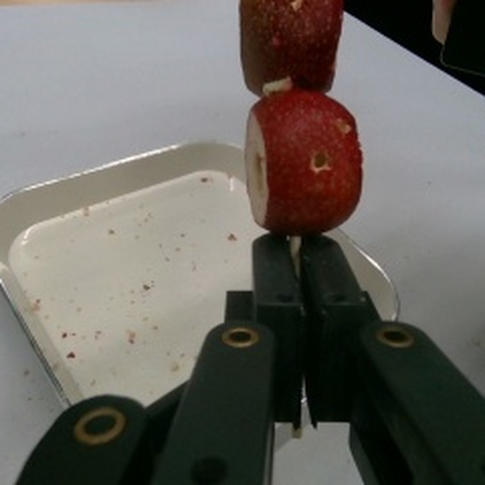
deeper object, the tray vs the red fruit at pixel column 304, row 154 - the tray
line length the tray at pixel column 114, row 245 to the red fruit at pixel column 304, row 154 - 15 cm
